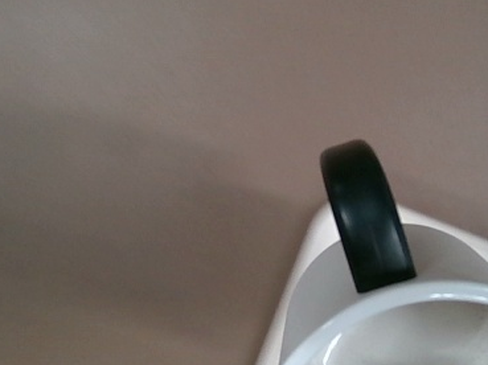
(1) What's the camera's distance to the cup?
Solution: 7.8 in.
(2) What's the camera's distance to the black handle?
Solution: 4.8 in.
(3) Looking at the picture, what's the actual width of the black handle?
Solution: 0.6 in.
(4) What does the black handle measure lengthwise?
Solution: 1.5 in.
